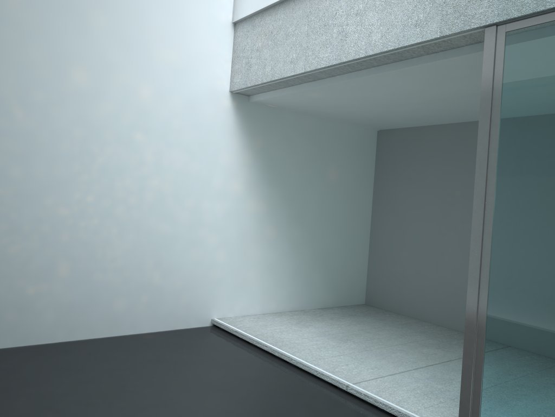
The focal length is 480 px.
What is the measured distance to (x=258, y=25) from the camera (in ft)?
13.2

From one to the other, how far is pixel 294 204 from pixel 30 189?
2399 millimetres

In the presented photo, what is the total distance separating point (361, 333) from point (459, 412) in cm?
184

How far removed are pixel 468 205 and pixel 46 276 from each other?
3691 mm

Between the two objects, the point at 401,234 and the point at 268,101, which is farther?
the point at 401,234

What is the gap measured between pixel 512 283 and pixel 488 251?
18 centimetres

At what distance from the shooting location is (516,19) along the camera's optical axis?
7.52ft

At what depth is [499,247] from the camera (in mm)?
2282

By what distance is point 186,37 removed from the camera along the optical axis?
4070 millimetres

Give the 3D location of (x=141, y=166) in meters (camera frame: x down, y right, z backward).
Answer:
(-0.20, -1.10, -3.87)

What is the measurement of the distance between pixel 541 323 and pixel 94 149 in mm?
3106

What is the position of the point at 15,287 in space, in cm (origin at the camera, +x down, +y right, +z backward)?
(67, -183, -335)

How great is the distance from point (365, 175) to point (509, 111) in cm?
316

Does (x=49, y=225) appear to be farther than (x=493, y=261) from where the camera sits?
Yes

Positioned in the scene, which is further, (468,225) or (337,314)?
(337,314)

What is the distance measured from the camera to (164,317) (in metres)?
4.03

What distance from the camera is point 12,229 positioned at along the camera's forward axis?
3326 mm

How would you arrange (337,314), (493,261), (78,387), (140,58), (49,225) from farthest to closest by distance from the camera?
(337,314) > (140,58) > (49,225) > (78,387) > (493,261)

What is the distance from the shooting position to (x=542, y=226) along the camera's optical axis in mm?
2135

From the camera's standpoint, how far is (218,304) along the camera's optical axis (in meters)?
4.34

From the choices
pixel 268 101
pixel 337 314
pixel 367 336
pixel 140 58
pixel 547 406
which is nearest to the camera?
pixel 547 406

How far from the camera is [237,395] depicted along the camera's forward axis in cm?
283

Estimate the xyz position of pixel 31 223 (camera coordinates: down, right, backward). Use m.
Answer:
(0.22, -1.74, -3.40)
